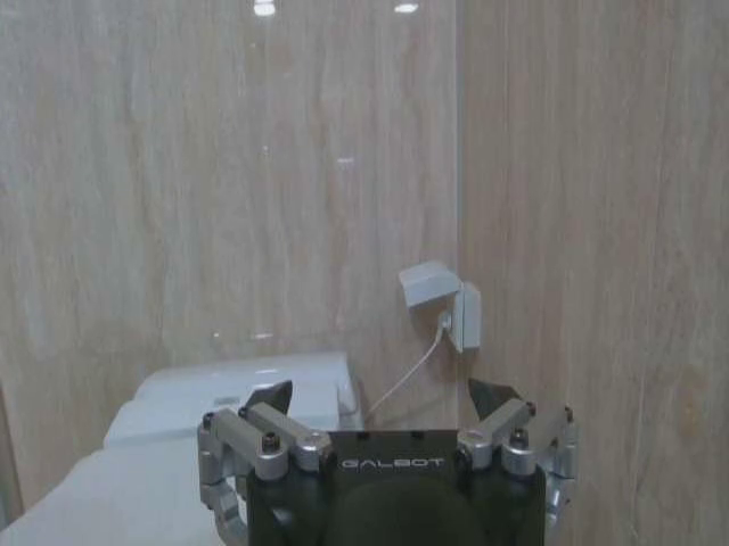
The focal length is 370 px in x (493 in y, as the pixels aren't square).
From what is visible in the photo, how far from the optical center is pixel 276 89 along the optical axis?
0.790 m

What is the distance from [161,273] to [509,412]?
85.3cm

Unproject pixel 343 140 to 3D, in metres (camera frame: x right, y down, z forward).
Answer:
(-0.055, -0.237, 0.817)

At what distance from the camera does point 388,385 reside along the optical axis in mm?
900

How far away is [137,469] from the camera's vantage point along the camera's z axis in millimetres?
526

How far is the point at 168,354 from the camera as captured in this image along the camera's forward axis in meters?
0.852

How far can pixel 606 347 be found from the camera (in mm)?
402

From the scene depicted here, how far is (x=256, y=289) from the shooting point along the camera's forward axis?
849mm

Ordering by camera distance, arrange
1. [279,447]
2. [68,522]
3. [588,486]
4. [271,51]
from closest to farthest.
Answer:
[279,447]
[588,486]
[68,522]
[271,51]

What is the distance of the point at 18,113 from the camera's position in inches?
30.23

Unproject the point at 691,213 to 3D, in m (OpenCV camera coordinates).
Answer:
(0.269, -0.043, 0.303)

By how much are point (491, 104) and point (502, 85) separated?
45 mm

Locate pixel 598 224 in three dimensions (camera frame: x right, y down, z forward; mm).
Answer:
(257, -49, 408)

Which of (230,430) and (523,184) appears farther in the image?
(523,184)

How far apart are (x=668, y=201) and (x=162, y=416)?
70.0cm

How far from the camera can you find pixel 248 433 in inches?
5.66

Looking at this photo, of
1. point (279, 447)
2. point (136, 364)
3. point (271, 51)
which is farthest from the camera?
point (136, 364)

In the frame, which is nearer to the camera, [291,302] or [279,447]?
[279,447]

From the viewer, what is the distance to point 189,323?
846mm

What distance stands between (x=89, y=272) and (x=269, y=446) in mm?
898

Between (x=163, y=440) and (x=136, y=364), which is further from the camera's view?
(x=136, y=364)

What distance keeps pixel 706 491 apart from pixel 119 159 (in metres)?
1.003

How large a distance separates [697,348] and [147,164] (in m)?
0.925
